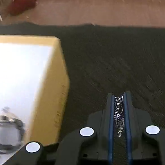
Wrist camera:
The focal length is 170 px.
I'd like to know which is nearer the camera: the point at <37, 74> or the point at <124, 161>. Answer in a sentence. -> Of the point at <124, 161> and the point at <37, 74>, the one nearer the lens is the point at <124, 161>.
Which has more distance from the camera: the dark mat at <157, 63> or the wooden floor at <129, 7>? Answer in a sentence. -> Comparing how far the wooden floor at <129, 7> and the dark mat at <157, 63> are from the camera, the farther is the wooden floor.
Now determine: the point at <120, 52> or the yellow box at <63, 85>, which is farther from the camera? Answer in a sentence. -> Comparing the yellow box at <63, 85> and the point at <120, 52>, the more distant object is the point at <120, 52>.
Straight-line distance, the wooden floor at <129, 7> to the dark mat at <157, 63> (m)? Answer in a sentence. -> The direct distance between the wooden floor at <129, 7> and the dark mat at <157, 63> works out to 1.062 m.
Need depth of the point at <152, 18> from the camera. I need it in m. Answer in a sentence. -> From where the picture was taken, the point at <152, 18> is about 1.124 m away.
distance camera the point at <7, 111>
I need it in m. Answer in a sentence. -> In this image, the depth of the point at <7, 111> is roughly 0.301 m.
camera to the point at <3, 83> distance pls
I need it in m. Answer in a sentence. -> From where the picture was taken, the point at <3, 83> is about 0.337 m away.
